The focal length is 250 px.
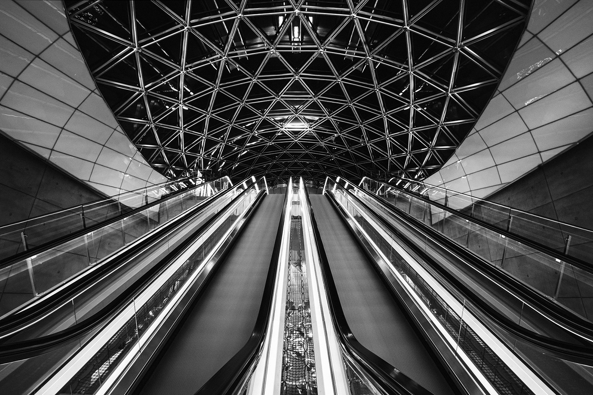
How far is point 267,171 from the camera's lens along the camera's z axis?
161 feet

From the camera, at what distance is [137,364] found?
3842mm

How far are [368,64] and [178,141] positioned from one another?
2152 centimetres

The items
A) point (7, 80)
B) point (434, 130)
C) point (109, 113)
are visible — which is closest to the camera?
point (7, 80)

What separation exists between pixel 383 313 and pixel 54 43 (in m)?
20.4

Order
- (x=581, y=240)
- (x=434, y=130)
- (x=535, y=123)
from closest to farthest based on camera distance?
(x=581, y=240) < (x=535, y=123) < (x=434, y=130)

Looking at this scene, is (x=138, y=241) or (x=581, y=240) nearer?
(x=581, y=240)

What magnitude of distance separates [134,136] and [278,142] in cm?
1901

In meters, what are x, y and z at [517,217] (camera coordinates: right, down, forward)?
(7.81, 0.70, 8.88)

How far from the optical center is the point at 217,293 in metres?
6.33

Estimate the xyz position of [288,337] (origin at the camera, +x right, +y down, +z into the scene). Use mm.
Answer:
(-176, 3140, 5641)

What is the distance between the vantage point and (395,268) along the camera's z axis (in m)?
6.84

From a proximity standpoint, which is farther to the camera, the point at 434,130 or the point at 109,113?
the point at 434,130

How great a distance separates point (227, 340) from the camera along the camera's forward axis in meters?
4.79

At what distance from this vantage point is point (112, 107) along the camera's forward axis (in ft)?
62.7

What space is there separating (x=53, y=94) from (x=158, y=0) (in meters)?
8.38

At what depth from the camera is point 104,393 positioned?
330cm

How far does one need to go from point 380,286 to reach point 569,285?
3870 millimetres

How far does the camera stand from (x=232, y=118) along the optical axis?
28.0m

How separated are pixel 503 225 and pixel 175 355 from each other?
36.7ft

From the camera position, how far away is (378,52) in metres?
18.8

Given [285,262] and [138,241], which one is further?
[138,241]

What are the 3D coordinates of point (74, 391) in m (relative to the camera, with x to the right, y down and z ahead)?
(-2.66, 2.32, 3.00)
